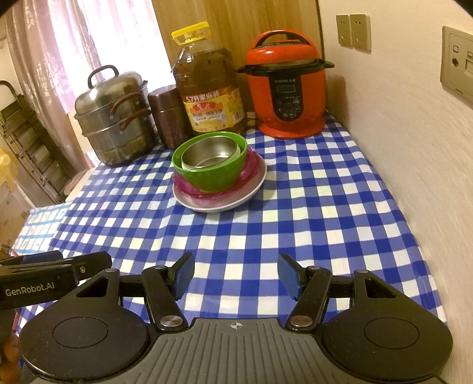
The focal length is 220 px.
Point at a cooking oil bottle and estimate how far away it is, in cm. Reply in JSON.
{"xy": [204, 72], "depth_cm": 48.8}
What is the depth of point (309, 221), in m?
0.38
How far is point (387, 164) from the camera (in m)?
0.38
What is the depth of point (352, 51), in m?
0.39
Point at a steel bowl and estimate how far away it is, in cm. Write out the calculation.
Pixel: (210, 151)
Edges: (181, 158), (237, 145)
Apparent span = sqrt((237 - 181)**2 + (158 - 145)**2) = 57 px
Physical span ~ 11.8 cm
Distance from the camera = focal length * physical span / apparent span = 220 * 11.8 / 57 = 45.5 cm
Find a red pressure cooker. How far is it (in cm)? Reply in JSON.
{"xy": [286, 73], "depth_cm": 43.9}
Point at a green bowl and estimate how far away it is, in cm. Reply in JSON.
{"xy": [219, 177], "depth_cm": 39.3}
